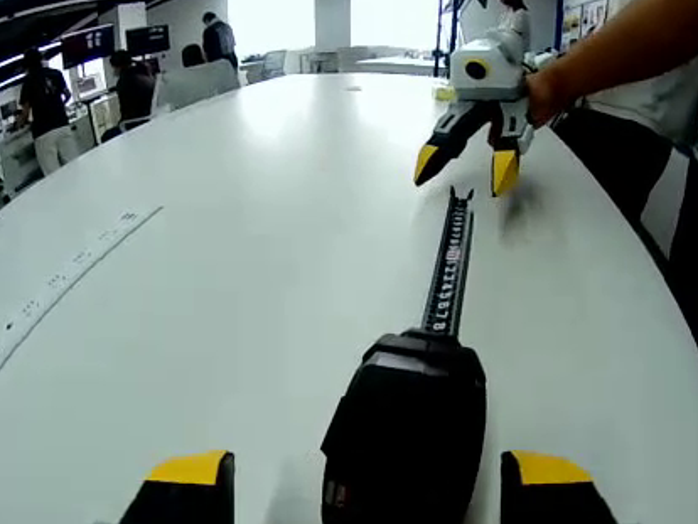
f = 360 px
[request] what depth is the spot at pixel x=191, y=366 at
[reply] 19.9 centimeters.
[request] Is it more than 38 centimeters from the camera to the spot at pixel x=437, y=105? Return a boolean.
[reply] True
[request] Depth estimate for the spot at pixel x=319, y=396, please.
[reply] 18.2 centimeters.
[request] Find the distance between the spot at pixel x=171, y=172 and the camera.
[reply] 49.7 centimeters.
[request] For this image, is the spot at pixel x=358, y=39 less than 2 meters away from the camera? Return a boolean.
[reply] False
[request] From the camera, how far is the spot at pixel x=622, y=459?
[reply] 12.9 centimeters.
